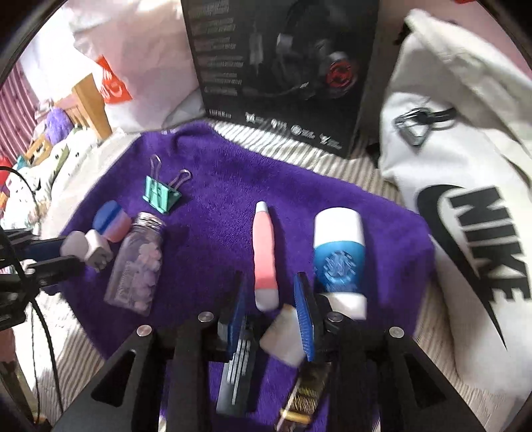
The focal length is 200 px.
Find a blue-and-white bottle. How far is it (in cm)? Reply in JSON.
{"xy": [339, 253], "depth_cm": 12.1}
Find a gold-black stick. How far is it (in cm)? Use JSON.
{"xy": [303, 395], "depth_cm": 9.8}
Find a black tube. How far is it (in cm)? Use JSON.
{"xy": [236, 372], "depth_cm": 10.7}
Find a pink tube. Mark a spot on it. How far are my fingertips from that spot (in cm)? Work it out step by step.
Where the fingertips would meet: pixel (272, 282), depth ~ 12.9 cm
Pink tube: pixel (264, 253), depth ~ 14.7 cm
Ahead = object depth - fingertip depth = 14.7 - 12.9 = 1.8 cm
Right of the fingertips ~ -0.5 cm
Down from the fingertips ~ -1.7 cm
Straight-line distance = sqrt(ahead**2 + right**2 + down**2) = sqrt(1.8**2 + (-0.5)**2 + (-1.7)**2) = 2.5 cm
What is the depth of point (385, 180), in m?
0.188
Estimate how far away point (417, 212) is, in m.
0.135
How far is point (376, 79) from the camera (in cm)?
12.9
